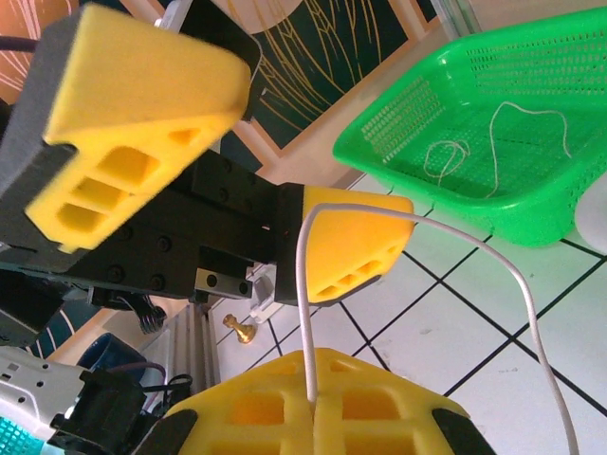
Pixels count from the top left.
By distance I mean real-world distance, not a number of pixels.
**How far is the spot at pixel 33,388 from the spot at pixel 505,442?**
0.419 m

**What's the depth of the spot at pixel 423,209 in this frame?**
0.490 m

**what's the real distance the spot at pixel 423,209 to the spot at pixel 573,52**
0.235 m

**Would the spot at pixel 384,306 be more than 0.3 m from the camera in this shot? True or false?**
True

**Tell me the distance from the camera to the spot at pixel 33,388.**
0.363 m

